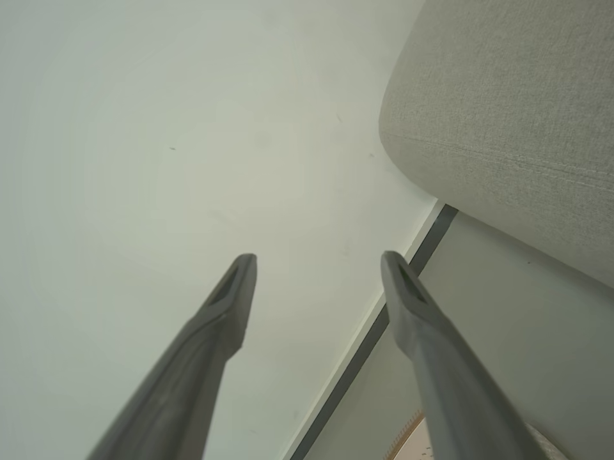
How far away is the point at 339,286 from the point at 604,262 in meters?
0.554

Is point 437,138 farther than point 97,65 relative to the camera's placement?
No

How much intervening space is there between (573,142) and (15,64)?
0.751 metres

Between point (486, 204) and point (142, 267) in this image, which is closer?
point (486, 204)

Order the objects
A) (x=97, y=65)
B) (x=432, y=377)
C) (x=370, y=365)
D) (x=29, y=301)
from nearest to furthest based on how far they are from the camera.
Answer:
(x=432, y=377) < (x=97, y=65) < (x=29, y=301) < (x=370, y=365)

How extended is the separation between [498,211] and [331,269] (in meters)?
0.446

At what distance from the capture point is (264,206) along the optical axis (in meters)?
0.651

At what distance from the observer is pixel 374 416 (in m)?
0.707

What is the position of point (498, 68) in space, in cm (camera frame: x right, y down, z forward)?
(15.9, -13.5, 25.3)

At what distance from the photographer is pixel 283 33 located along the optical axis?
22.00 inches

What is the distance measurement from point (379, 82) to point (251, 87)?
9.39 inches

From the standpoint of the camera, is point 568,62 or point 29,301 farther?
point 29,301

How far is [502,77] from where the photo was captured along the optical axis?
0.249 m

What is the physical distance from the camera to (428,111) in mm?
356

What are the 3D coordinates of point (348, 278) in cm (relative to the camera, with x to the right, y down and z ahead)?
(10.0, 11.5, 73.2)

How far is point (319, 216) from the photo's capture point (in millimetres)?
673

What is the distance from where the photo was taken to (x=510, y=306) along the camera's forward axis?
0.510 metres

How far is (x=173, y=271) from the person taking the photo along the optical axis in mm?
668

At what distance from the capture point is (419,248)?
0.724 m

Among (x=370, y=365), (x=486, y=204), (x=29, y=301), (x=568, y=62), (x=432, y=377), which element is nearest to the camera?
(x=432, y=377)

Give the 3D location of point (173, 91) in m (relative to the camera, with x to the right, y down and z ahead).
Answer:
(-0.228, -0.238, 0.565)

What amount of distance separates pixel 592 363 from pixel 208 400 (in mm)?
525

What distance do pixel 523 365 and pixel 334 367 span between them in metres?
0.475
